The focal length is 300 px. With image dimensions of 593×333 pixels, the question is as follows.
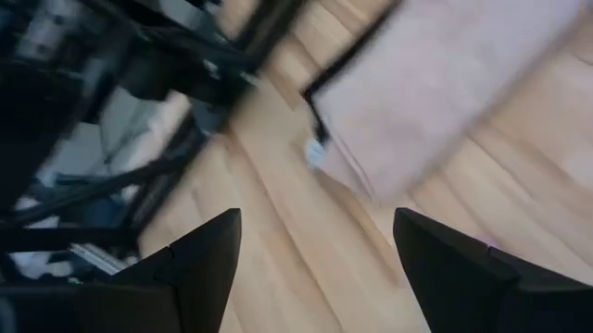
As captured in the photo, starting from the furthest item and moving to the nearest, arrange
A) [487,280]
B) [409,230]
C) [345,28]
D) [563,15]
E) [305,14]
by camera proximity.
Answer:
[305,14], [345,28], [563,15], [409,230], [487,280]

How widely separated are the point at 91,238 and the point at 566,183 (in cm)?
64.2

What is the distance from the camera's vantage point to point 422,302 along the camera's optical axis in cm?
8.9

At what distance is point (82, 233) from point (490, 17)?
24.87 inches

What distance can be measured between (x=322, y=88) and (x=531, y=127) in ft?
0.628

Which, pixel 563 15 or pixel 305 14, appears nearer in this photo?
pixel 563 15

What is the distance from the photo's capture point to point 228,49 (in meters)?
0.404

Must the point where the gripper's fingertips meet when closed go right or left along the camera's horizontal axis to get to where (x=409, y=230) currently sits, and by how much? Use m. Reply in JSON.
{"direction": "right", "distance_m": 0.026}

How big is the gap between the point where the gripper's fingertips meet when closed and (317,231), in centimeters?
23.1

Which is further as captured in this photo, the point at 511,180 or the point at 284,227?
the point at 284,227

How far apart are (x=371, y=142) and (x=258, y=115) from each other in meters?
0.193

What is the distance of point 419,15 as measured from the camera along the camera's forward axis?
276mm

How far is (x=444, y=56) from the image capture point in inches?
10.15

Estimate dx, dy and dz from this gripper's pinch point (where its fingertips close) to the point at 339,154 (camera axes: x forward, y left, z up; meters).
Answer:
(0.186, -0.033, 0.033)

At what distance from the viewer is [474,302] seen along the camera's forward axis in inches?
2.67

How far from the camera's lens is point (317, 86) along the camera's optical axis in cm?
34.3

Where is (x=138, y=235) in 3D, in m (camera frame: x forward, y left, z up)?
(0.585, 0.306, -0.129)

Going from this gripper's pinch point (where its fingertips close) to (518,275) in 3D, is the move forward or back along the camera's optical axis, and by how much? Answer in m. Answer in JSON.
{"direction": "back", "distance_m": 0.047}

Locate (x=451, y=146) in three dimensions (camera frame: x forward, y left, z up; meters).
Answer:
(0.259, -0.136, 0.020)

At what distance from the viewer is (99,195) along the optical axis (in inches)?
18.35

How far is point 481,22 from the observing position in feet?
0.795

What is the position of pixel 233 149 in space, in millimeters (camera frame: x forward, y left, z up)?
(445, 92, 30)

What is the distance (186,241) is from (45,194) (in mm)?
524

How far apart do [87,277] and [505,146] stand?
686 millimetres

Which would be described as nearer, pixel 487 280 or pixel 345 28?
pixel 487 280

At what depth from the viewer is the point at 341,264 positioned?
310mm

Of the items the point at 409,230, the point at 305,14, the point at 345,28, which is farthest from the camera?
the point at 305,14
